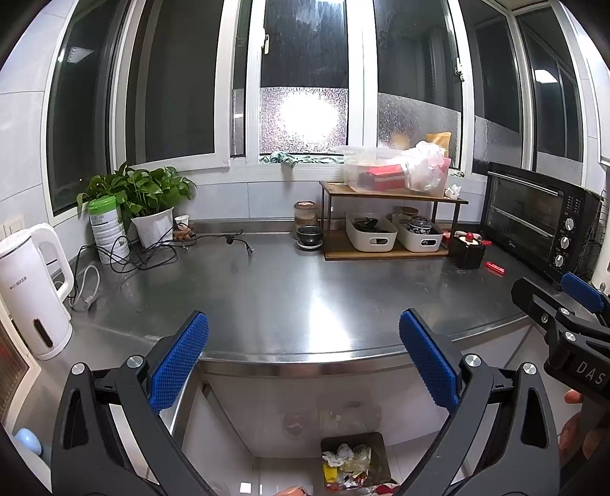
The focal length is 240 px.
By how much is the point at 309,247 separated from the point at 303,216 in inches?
4.32

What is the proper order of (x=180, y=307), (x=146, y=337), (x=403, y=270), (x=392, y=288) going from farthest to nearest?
(x=403, y=270), (x=392, y=288), (x=180, y=307), (x=146, y=337)

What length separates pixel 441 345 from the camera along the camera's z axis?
0.074 m

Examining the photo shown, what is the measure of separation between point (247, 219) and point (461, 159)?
0.950 m

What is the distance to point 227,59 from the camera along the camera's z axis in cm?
59.9

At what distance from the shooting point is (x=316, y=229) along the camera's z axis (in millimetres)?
728

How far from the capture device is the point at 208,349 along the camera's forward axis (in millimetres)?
348

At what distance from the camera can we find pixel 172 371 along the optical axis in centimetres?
6.9

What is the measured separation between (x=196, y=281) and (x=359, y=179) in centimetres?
52.1

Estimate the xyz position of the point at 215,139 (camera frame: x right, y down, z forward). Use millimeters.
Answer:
(-318, -374, 723)

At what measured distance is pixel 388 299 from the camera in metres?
0.489

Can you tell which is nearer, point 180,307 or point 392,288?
point 180,307

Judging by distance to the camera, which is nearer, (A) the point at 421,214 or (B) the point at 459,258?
(B) the point at 459,258

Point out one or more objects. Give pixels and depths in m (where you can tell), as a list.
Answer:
- bin (356, 463)
- bench (289, 298): 0.497 m

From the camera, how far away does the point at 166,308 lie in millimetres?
435

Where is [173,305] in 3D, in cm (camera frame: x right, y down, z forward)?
(-29.1, 13.0, 44.8)

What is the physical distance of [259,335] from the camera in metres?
0.389

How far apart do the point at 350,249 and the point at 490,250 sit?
2.007 ft
